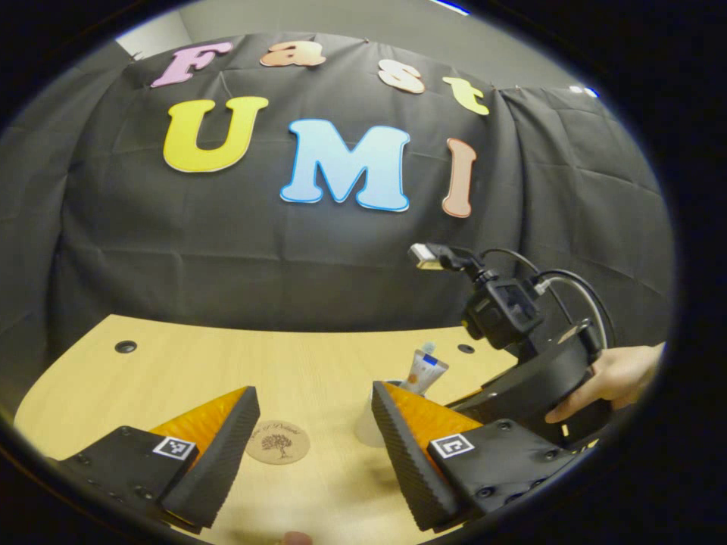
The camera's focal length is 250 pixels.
> Using depth, how far is the surface at x=440, y=207 from the surface at x=293, y=350? Use cm.
roughly 70.3 centimetres
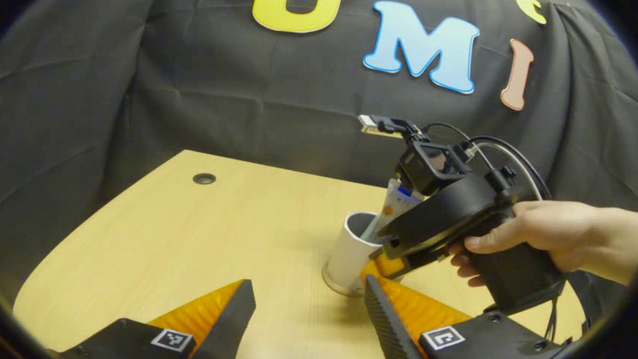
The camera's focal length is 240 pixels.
> Using depth, how far is the surface at x=258, y=263 from the surface at x=152, y=186? Use cm.
roughly 36.3 centimetres
